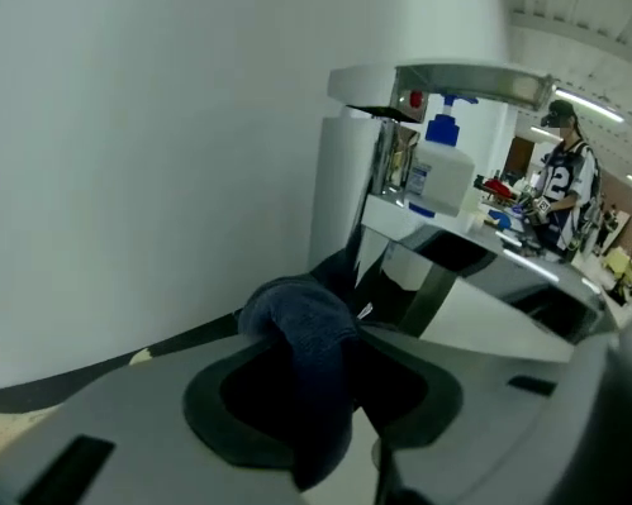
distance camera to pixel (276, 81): 102 mm
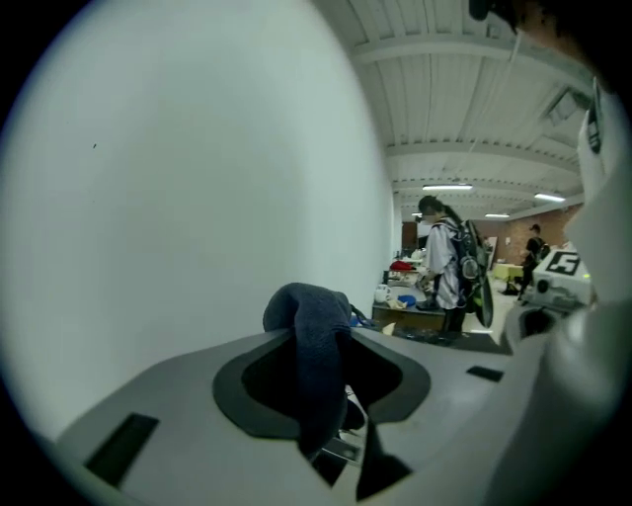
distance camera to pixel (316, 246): 275 mm
